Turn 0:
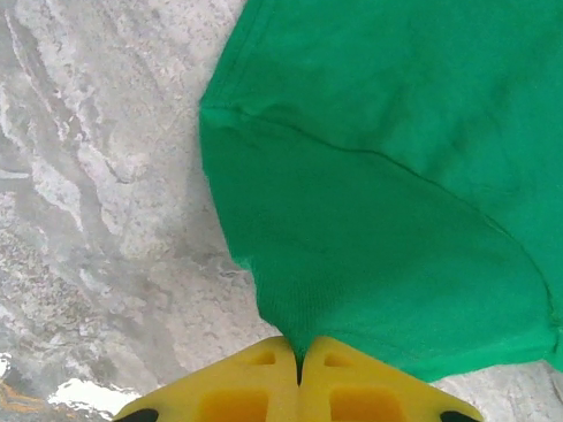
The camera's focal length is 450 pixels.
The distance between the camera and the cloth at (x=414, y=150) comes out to 23 cm.
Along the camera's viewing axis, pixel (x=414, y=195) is 23 cm out.
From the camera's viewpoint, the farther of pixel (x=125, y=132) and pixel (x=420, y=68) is pixel (x=420, y=68).
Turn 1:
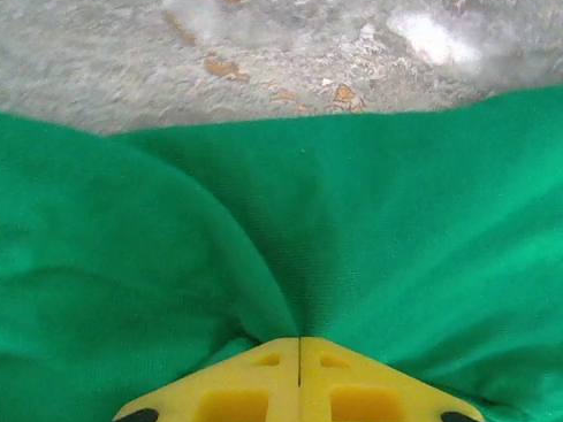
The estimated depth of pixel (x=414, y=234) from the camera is 12 cm.
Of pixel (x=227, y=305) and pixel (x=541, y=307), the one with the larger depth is pixel (x=541, y=307).
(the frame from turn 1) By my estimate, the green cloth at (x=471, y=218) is 12 cm from the camera.
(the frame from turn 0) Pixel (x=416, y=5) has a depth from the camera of 23 cm.
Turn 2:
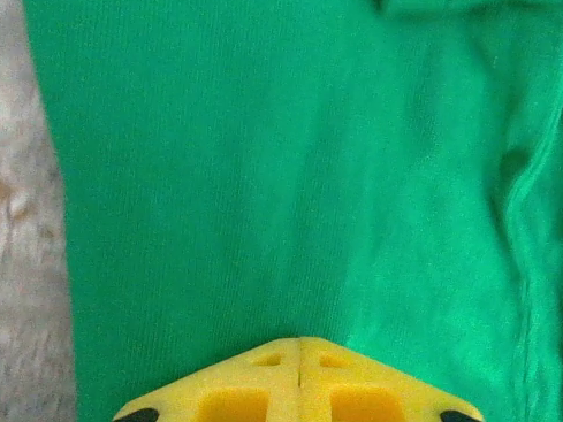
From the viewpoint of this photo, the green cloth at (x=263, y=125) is 10 cm away.
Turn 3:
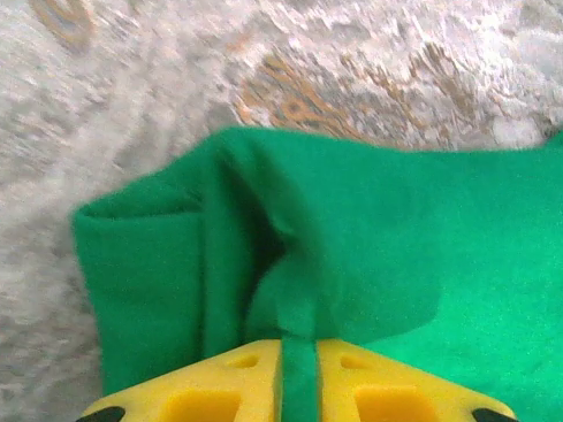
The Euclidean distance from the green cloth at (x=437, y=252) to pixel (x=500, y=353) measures 4 cm.
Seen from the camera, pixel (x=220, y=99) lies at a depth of 12 cm.
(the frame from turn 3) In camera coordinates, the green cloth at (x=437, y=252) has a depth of 11 cm.
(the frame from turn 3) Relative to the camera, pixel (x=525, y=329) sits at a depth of 13 cm.
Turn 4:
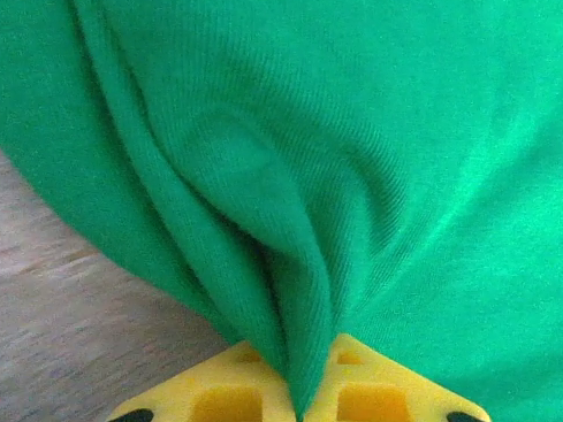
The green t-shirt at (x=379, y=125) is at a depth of 9 cm.
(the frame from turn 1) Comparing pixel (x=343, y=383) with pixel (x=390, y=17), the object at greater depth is pixel (x=390, y=17).
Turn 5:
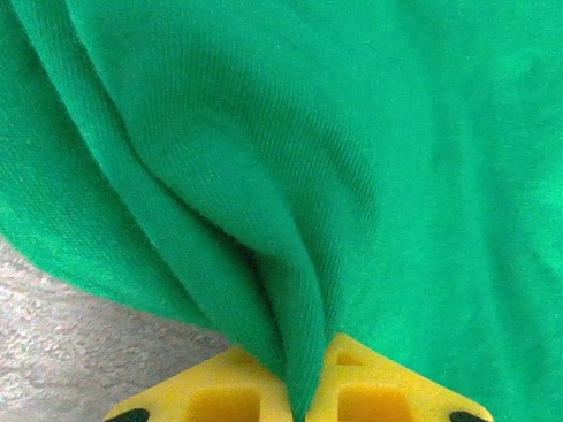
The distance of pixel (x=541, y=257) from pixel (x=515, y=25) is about 8 cm.
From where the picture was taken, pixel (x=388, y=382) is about 7 cm away.
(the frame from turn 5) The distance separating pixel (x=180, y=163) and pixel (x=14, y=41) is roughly 5 cm.
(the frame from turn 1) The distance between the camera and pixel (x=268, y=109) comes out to 12 cm.
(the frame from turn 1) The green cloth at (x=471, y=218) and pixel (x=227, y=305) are 7 cm apart.
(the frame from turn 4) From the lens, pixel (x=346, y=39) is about 10 cm away.
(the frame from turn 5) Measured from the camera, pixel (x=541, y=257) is 15 cm away.
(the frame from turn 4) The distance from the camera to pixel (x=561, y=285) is 14 cm.
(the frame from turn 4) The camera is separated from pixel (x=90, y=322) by 9 cm.
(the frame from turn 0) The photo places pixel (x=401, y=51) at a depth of 23 cm.
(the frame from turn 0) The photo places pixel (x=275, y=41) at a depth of 21 cm.
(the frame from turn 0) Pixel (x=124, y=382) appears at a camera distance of 20 cm.
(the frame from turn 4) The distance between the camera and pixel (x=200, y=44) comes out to 8 cm.
